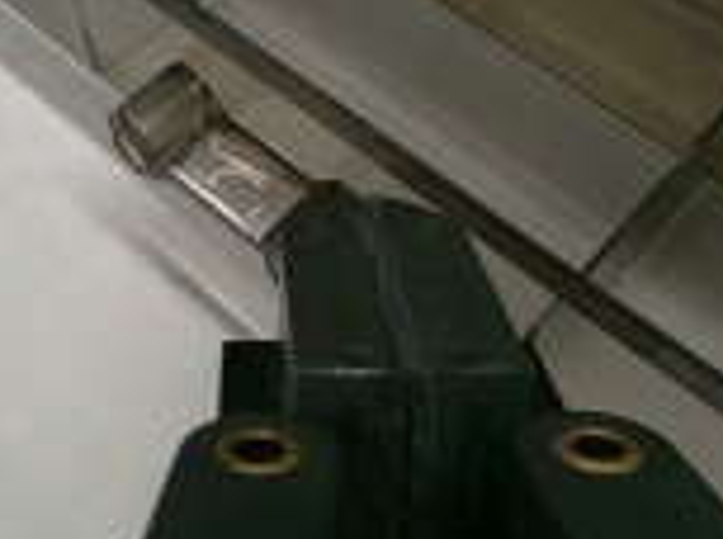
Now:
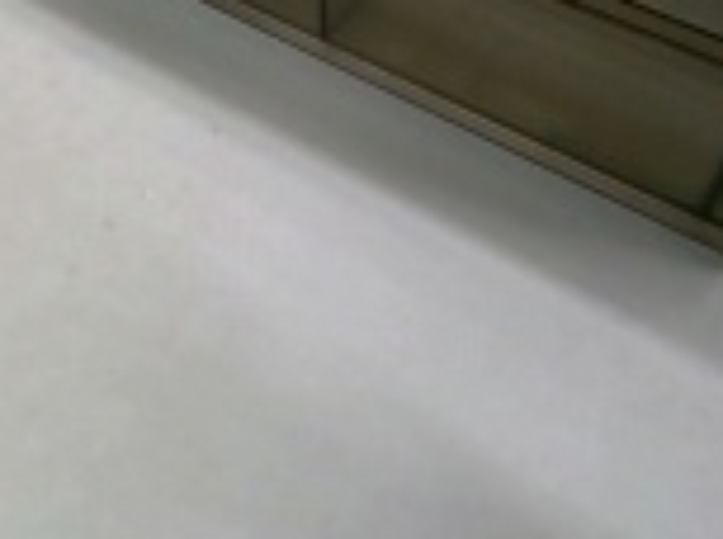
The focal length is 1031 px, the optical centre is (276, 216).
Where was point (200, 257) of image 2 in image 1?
hidden
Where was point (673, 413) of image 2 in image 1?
out of view
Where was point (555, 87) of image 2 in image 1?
out of view
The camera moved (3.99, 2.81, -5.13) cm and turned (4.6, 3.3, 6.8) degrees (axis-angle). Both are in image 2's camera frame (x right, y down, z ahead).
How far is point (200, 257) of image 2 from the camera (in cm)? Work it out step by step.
Same point in image 1: hidden, so can't triangulate
Depth ≈ 16.6 cm
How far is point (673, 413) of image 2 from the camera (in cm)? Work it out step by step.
Same point in image 1: out of view, so can't triangulate
Depth ≈ 14.4 cm
